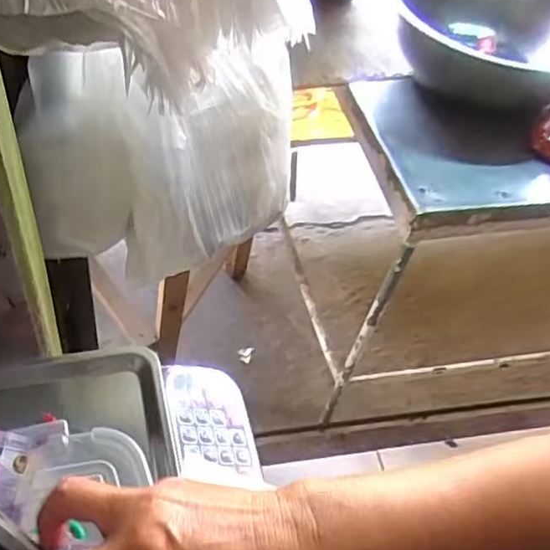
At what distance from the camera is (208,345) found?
1.51 meters

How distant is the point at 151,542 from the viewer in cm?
29.2

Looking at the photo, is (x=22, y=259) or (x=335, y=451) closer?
(x=22, y=259)

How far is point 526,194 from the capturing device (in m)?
0.97

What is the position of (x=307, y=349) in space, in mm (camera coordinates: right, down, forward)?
(80, 196, 1650)

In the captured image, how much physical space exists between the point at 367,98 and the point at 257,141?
0.38m

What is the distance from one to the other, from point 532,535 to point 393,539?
7.3cm

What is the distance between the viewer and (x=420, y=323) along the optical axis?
1.70m

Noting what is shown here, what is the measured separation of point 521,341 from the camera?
1728mm

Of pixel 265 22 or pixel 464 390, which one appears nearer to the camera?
pixel 265 22

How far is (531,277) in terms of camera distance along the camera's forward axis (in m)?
1.80

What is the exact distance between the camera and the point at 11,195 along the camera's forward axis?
0.41 metres

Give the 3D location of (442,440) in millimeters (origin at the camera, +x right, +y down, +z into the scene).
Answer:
(365, 371, 1441)

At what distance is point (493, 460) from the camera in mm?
367

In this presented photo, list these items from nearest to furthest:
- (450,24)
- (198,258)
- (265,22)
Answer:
1. (265,22)
2. (198,258)
3. (450,24)

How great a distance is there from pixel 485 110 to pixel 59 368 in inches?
32.80

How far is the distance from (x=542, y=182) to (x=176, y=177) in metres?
0.63

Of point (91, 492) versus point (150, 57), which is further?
point (91, 492)

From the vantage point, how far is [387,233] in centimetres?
196.7

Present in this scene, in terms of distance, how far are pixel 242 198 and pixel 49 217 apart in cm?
20.5

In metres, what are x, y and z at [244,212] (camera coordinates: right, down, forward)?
(-0.035, -0.068, 0.690)

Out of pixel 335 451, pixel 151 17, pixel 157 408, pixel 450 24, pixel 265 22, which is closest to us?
pixel 151 17

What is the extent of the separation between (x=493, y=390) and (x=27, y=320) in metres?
1.31
